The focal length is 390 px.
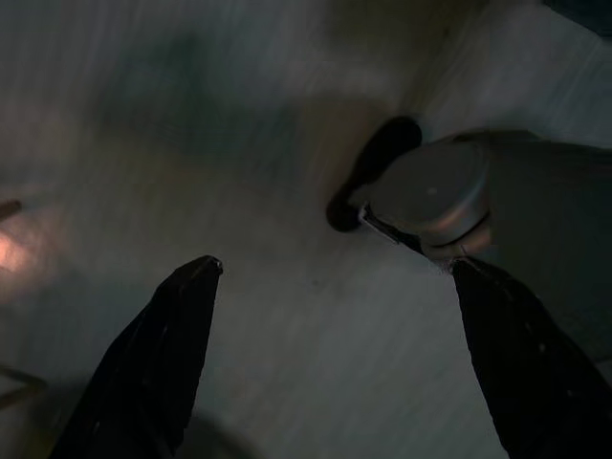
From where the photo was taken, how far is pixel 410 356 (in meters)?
0.62

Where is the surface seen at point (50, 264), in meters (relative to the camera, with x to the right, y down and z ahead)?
(-0.407, 0.057, 0.613)

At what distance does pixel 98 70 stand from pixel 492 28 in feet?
1.75

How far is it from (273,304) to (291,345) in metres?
0.08

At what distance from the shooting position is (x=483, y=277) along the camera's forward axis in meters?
0.09

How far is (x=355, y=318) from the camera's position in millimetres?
614

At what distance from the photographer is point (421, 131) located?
54.0 cm

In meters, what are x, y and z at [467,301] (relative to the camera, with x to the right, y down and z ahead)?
(0.042, 0.019, 0.103)

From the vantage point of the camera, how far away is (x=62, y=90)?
1.793ft

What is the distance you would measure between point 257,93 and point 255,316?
1.104 feet

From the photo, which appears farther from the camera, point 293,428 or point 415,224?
point 293,428

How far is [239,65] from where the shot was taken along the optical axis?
52.7 centimetres

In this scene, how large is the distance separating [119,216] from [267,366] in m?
0.33

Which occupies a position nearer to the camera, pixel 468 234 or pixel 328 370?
pixel 468 234

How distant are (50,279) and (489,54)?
729mm

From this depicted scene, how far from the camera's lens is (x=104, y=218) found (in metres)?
0.59

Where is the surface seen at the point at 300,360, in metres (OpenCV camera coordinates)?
(-0.012, 0.217, 0.637)

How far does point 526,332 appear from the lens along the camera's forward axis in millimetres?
77

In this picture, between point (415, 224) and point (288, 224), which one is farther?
point (288, 224)

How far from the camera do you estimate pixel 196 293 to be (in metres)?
0.09

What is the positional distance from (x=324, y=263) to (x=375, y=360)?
0.601 feet
